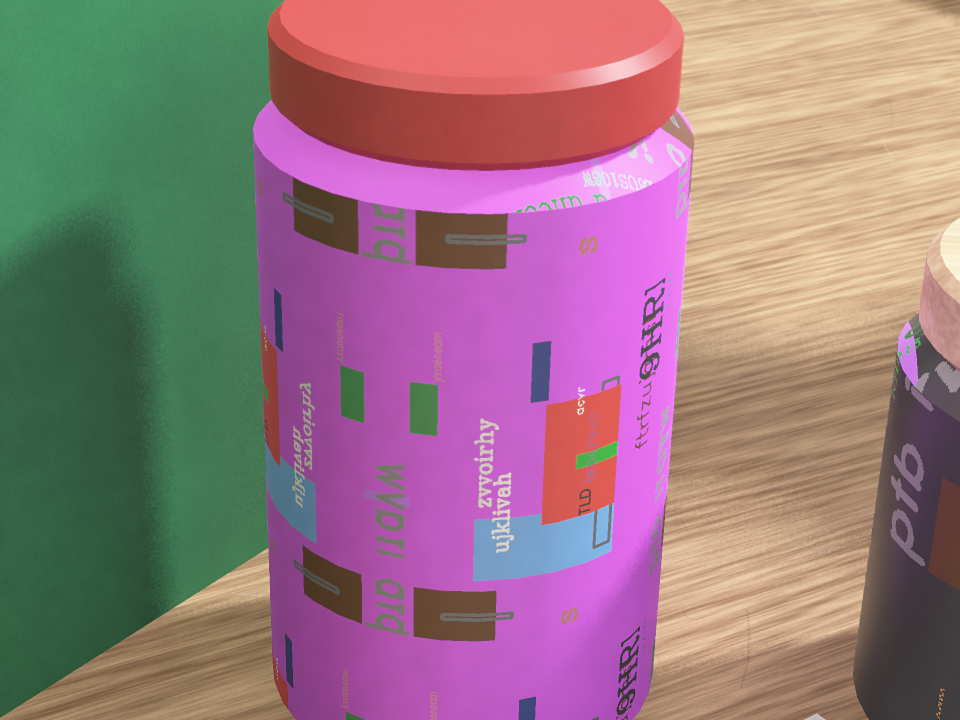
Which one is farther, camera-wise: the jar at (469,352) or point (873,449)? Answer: Point (873,449) is farther.
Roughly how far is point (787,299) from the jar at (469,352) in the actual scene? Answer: It's about 25.1 cm.
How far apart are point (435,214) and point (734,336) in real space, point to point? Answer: My estimate is 23.7 cm.
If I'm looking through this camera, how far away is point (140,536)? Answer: Maybe 37.9 cm.
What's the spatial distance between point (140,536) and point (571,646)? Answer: Just about 9.8 cm.
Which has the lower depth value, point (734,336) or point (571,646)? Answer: Pretty sure it's point (571,646).
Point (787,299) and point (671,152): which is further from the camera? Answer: That would be point (787,299).
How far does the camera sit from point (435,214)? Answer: That's 28.9 cm.
